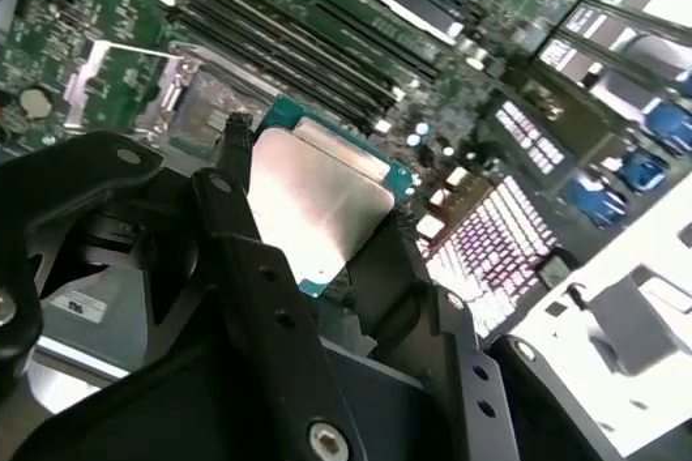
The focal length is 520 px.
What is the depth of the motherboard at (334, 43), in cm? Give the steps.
Physical size ≈ 33.2 cm
Endpoints: (8, 43), (545, 43)
Size in the image = 545 - 8 = 537 px
Distance = focal length · physical size / size in the image = 520 · 33.2 / 537 = 32.1 cm
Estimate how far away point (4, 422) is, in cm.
6.1
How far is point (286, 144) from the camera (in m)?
0.136
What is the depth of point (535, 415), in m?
0.098
